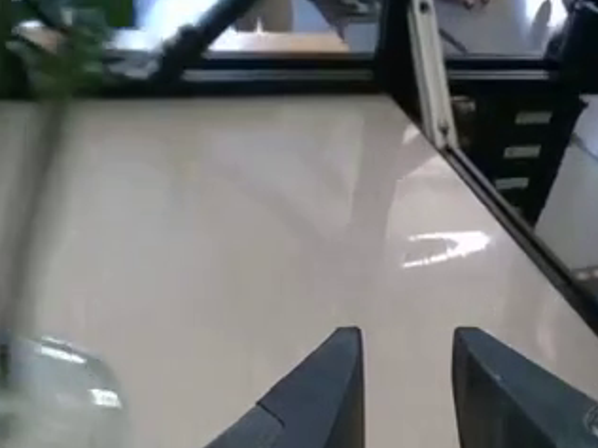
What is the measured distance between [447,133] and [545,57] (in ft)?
0.833

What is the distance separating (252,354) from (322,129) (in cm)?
28.1

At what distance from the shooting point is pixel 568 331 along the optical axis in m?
0.355

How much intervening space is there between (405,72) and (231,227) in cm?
28.9

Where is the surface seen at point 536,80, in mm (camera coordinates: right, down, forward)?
(263, -159, 664)

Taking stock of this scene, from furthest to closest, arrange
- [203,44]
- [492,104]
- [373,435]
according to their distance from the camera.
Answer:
1. [492,104]
2. [203,44]
3. [373,435]

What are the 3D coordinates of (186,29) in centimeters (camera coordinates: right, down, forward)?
(-9.6, -16.8, 54.7)

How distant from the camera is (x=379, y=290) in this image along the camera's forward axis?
14.74 inches

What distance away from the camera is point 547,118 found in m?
0.694

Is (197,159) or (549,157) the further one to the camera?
(549,157)

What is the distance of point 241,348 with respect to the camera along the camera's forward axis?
32.5cm

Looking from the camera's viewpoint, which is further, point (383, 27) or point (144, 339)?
point (383, 27)

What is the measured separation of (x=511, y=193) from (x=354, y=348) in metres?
0.702

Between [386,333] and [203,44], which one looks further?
[203,44]

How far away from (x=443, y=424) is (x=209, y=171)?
10.52 inches

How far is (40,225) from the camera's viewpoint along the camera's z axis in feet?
1.303

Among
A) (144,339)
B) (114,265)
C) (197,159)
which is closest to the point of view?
(144,339)

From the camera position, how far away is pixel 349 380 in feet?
0.268

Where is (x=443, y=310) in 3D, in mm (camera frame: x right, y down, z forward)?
(88, 53, 362)

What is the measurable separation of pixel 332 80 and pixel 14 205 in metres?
0.321

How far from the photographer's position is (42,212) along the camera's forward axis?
1.343ft

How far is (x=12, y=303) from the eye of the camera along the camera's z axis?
13.32 inches

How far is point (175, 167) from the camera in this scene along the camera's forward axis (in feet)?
1.559
